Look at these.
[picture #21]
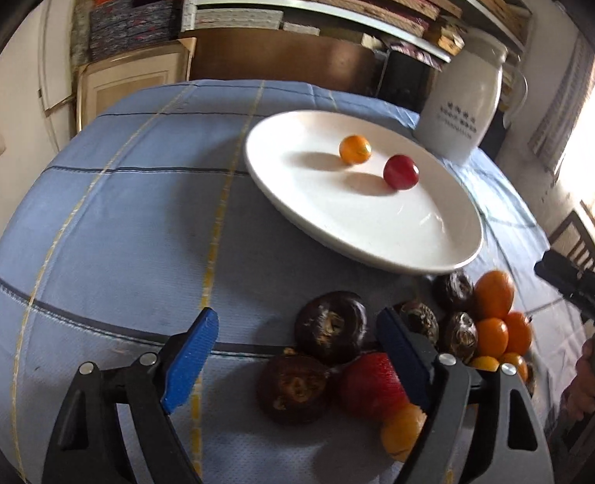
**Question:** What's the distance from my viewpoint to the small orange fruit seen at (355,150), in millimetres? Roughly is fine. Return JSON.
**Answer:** {"value_mm": 244}

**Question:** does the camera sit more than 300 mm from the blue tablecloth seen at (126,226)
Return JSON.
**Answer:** {"value": false}

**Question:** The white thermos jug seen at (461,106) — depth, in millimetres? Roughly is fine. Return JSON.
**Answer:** {"value_mm": 303}

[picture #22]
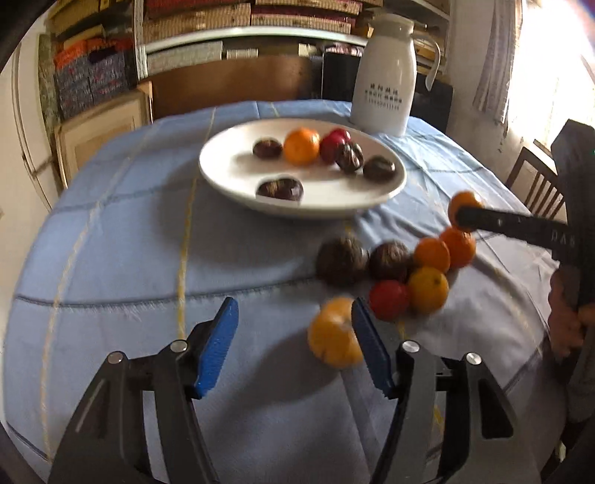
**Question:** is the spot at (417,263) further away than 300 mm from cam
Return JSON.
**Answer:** {"value": false}

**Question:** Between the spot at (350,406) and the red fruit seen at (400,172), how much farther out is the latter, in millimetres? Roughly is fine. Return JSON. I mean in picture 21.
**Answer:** {"value_mm": 135}

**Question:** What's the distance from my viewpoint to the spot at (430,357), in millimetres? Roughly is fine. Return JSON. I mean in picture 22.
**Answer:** {"value_mm": 64}

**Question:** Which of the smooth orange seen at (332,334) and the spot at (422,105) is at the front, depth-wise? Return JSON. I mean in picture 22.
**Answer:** {"value": "smooth orange seen at (332,334)"}

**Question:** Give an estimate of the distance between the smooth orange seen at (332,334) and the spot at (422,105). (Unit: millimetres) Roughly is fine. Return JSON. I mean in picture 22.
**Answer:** {"value_mm": 1843}

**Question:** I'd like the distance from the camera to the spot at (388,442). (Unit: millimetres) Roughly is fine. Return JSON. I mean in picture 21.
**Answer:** {"value_mm": 84}

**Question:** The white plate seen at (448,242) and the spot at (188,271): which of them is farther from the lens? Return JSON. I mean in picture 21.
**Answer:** {"value": "white plate seen at (448,242)"}

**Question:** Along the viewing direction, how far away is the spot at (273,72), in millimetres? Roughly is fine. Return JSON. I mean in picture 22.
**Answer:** {"value_mm": 905}

